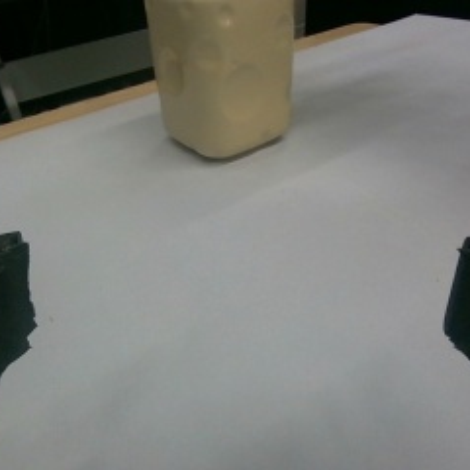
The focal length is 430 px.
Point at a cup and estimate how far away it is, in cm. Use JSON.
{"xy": [228, 75], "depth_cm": 27.6}
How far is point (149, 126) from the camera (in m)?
0.386
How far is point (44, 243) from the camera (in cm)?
26.0
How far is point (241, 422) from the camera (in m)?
0.160
